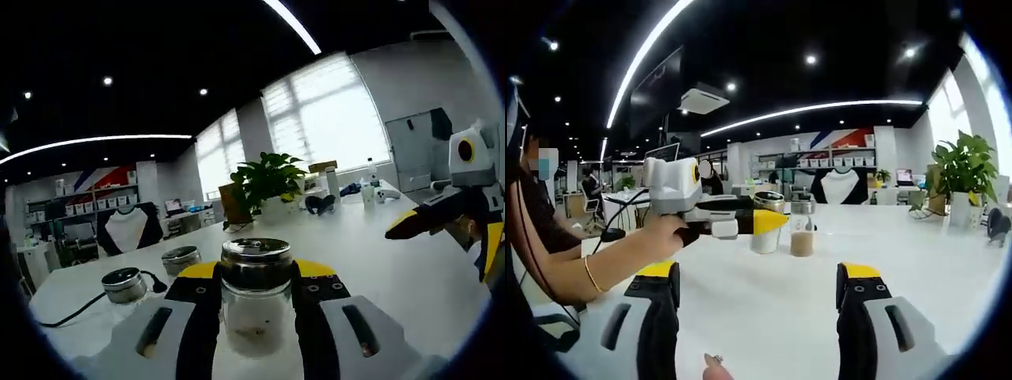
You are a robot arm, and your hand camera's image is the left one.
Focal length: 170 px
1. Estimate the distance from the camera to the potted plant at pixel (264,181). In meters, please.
0.832
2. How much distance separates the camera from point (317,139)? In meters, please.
2.212
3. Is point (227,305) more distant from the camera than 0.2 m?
nope
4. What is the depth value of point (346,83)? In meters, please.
1.754
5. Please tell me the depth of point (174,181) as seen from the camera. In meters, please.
5.000
